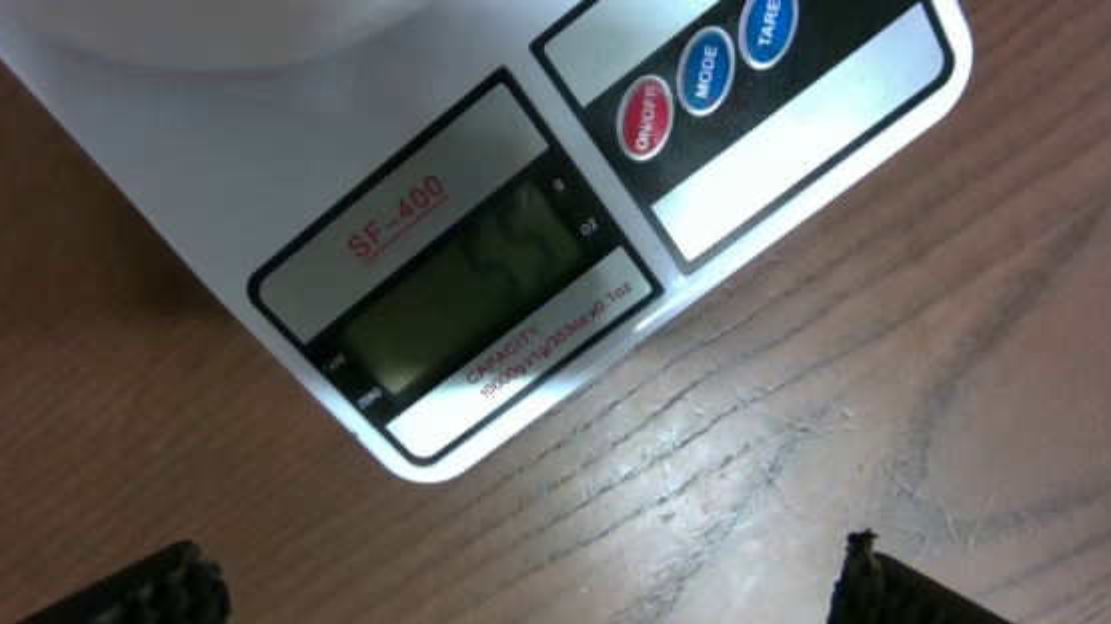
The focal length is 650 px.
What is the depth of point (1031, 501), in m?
0.173
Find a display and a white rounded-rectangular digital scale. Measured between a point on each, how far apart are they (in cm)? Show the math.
Display: at (495, 271), depth ≈ 13.5 cm
White rounded-rectangular digital scale: at (455, 199), depth ≈ 13.0 cm
Gap in the image plane ≈ 1.6 cm
Depth gap = 13.5 - 13.0 = 0.5 cm
Total distance = √(gap in the image plane² + depth gap²) = √(1.6² + 0.5²) = 1.7 cm
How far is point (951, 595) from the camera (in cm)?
7.9
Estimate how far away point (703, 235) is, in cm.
13.7
